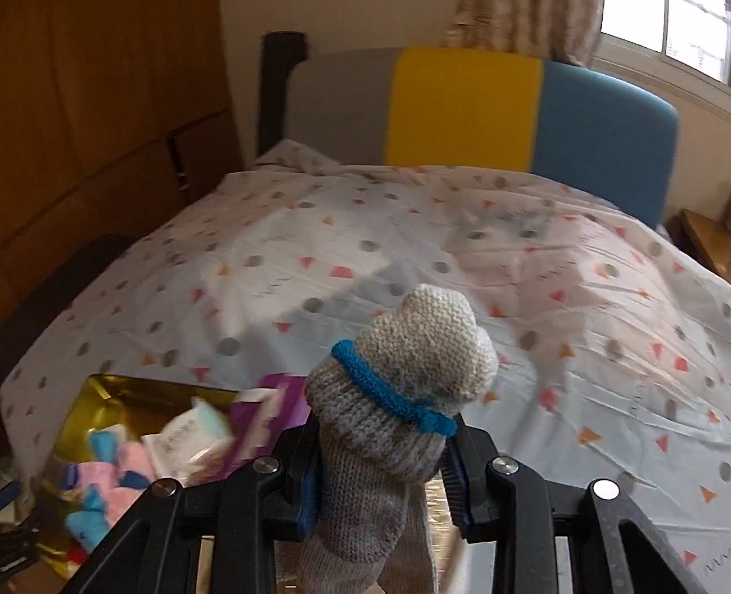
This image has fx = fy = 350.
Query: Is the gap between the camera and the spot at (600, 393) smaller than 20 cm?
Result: No.
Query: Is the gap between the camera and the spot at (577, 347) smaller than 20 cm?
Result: No.
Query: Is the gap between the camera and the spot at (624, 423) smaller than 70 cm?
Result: Yes.
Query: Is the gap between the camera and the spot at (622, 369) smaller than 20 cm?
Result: No.
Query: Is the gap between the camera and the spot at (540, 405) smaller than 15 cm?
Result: No.
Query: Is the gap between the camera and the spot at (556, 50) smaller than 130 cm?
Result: Yes.
